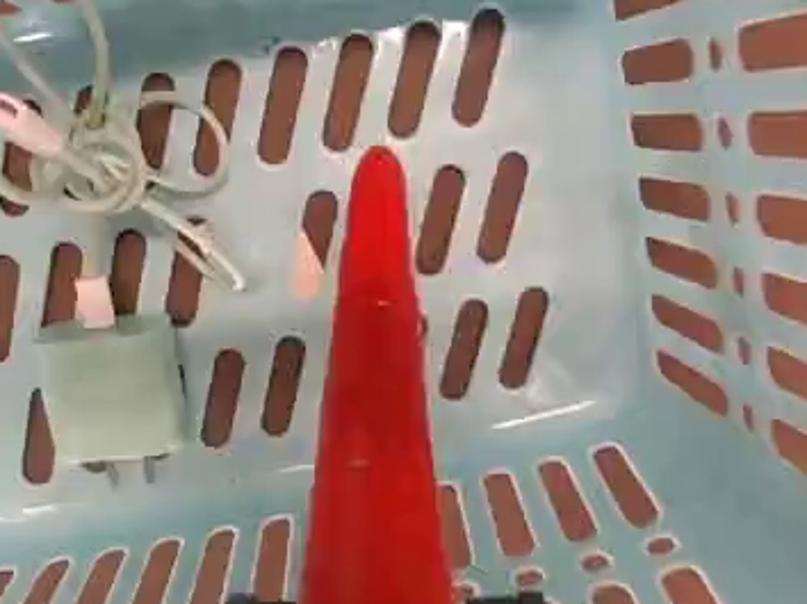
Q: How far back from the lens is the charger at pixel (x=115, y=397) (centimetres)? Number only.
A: 28.4
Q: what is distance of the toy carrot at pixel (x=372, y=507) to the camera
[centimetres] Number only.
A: 13.7
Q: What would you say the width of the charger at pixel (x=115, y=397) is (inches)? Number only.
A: 1.7
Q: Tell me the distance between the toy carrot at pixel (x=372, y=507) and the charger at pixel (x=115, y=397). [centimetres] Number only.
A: 17.6
